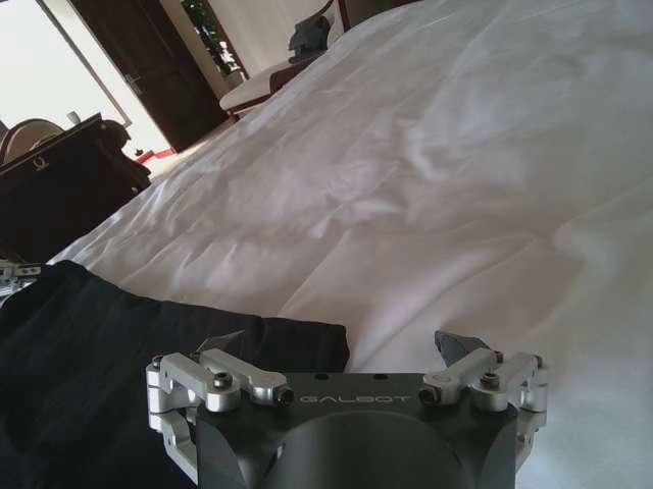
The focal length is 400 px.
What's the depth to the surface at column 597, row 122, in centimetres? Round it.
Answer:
32
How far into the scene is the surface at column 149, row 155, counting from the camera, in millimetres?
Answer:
5132
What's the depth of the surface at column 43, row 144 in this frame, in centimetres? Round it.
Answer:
281
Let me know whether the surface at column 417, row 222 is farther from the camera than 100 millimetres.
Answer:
yes
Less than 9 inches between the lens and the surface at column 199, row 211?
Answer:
no
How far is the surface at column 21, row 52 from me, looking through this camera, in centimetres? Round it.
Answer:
445
